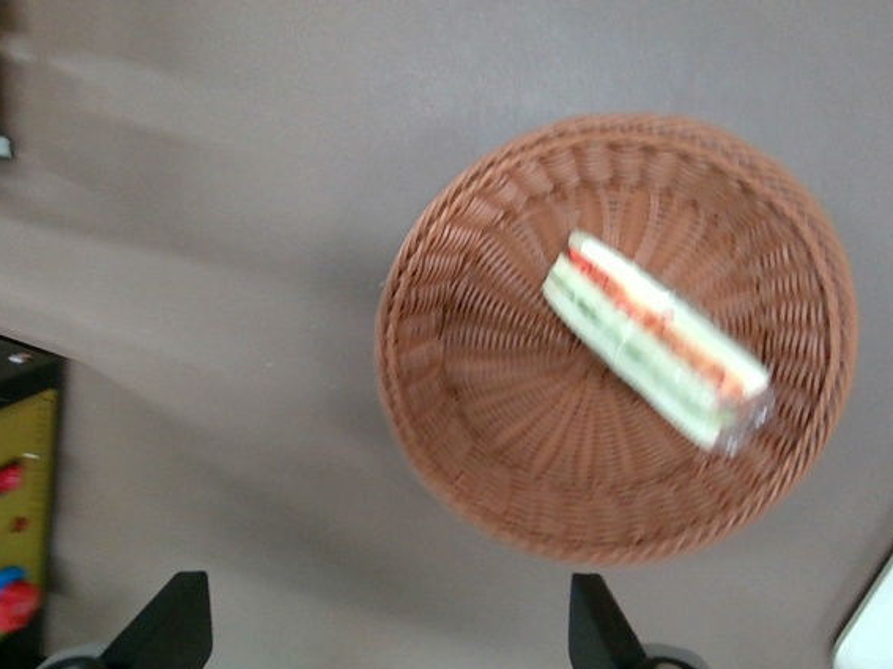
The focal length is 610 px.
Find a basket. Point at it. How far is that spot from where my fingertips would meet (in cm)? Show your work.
Where the fingertips would meet: at (395, 581), depth ≈ 16.3 cm
Basket: at (515, 424), depth ≈ 45.0 cm
Forward = object depth − fingertip depth = 45.0 − 16.3 = 28.7 cm
Right of the fingertips ≈ 6.7 cm
Down from the fingertips ≈ -2.4 cm
Straight-line distance = √(forward² + right² + down²) = √(28.7² + 6.7² + (-2.4)²) = 29.6 cm
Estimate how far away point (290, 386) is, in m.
0.48
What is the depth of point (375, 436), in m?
0.48
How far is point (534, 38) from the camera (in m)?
0.38
